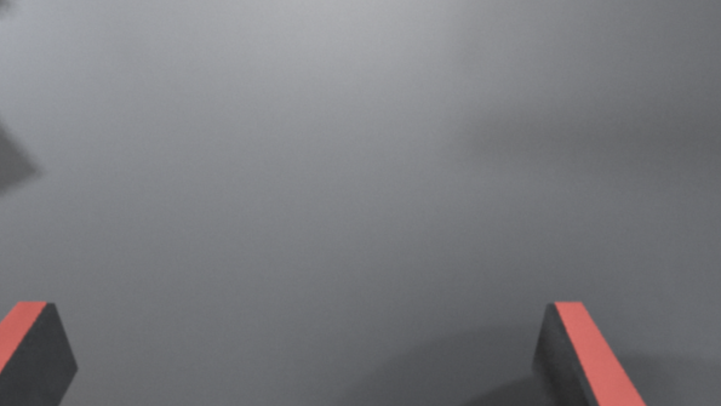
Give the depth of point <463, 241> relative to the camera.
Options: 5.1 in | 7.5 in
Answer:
7.5 in
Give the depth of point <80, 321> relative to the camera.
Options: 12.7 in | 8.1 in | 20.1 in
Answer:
8.1 in
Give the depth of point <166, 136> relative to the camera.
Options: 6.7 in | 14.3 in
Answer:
6.7 in
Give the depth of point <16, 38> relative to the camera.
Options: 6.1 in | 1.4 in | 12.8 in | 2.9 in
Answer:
6.1 in
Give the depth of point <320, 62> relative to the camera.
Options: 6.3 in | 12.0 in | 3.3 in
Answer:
6.3 in
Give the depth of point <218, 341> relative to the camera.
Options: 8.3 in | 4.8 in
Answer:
8.3 in
